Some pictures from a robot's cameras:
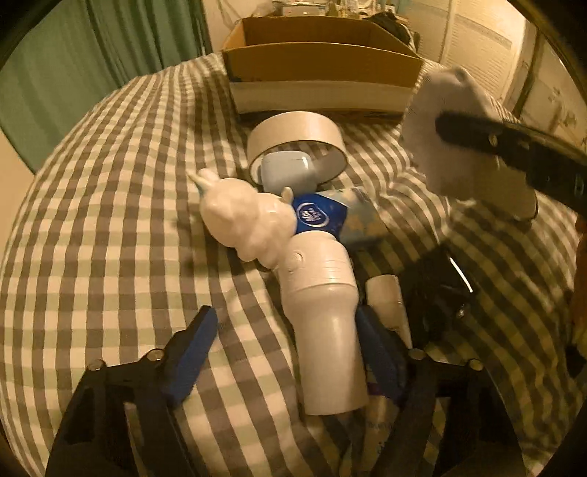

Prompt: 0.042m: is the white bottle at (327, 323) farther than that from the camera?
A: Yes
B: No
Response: A: Yes

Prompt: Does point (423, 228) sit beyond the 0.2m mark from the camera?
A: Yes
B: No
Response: B: No

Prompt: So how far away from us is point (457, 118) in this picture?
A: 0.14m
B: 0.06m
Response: B: 0.06m

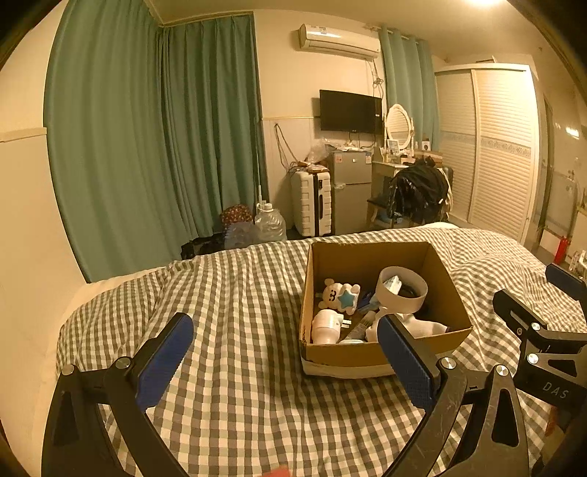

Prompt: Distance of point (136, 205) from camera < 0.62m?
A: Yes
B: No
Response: B: No

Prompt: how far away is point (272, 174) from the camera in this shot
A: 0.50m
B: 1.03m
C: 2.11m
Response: C: 2.11m

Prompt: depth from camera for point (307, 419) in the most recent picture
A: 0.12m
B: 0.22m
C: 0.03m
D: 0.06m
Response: B: 0.22m

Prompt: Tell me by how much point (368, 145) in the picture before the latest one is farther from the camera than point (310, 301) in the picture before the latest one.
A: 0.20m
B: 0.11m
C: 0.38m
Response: B: 0.11m

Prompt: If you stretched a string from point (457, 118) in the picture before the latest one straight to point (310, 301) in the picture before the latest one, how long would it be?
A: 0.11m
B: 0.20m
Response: A: 0.11m

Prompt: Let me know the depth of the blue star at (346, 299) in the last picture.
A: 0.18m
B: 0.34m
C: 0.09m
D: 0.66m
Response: B: 0.34m

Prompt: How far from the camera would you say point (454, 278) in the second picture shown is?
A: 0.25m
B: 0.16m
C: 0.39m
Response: C: 0.39m

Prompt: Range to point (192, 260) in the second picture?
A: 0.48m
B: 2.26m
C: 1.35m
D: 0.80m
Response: A: 0.48m

